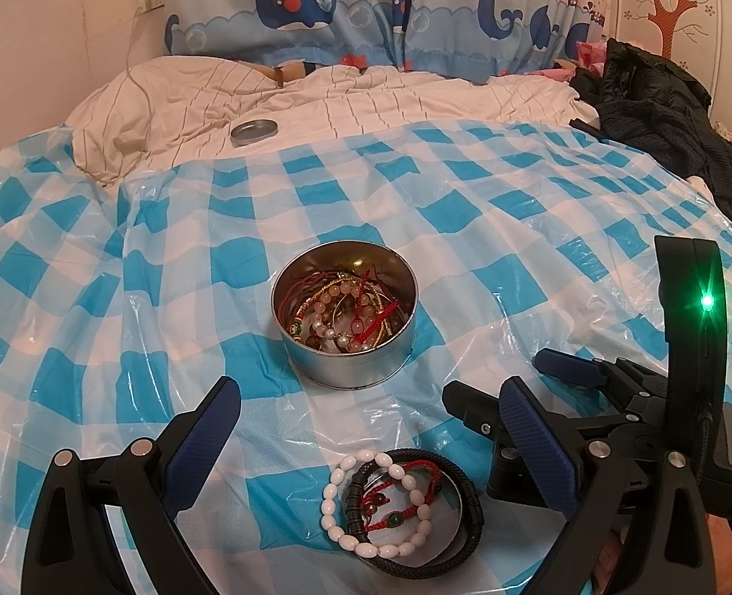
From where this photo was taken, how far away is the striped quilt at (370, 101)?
The camera's distance to the striped quilt at (370, 101) comes out to 66.5 centimeters.
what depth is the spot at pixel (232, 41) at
The spot at pixel (232, 41) lies at roughly 69.9 centimeters from the camera.
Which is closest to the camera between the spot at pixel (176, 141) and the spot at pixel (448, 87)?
For the spot at pixel (176, 141) versus the spot at pixel (448, 87), closer to the camera is the spot at pixel (176, 141).
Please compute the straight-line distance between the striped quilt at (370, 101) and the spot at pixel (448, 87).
The distance separating the striped quilt at (370, 101) and the spot at pixel (448, 87) is roughly 25.6 centimeters.
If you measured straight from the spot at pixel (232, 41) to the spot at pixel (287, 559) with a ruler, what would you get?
From the spot at pixel (232, 41) to the spot at pixel (287, 559) it is 114.8 centimeters.
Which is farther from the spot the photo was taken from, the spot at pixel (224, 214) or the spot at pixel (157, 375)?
In terms of distance to the camera, between the spot at pixel (224, 214) and the spot at pixel (157, 375) the larger belongs to the spot at pixel (224, 214).
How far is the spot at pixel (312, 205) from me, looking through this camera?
The camera is separated from the spot at pixel (312, 205) by 36.1 centimeters.
